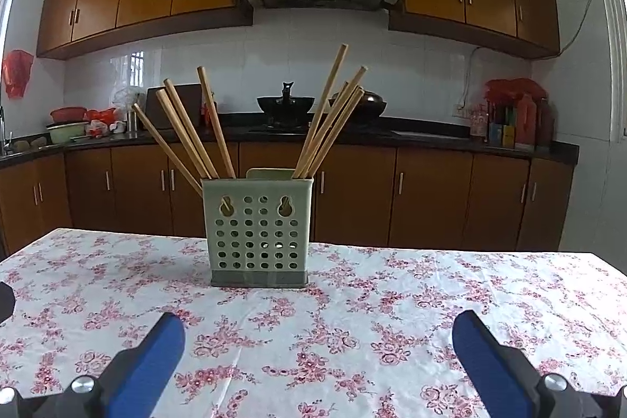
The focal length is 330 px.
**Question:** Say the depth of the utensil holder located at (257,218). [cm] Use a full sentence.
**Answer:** The camera is separated from the utensil holder located at (257,218) by 38.2 cm.

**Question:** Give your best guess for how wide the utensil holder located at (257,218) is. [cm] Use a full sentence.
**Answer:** To fit around the utensil holder located at (257,218), the fingers should spread 12.8 cm.

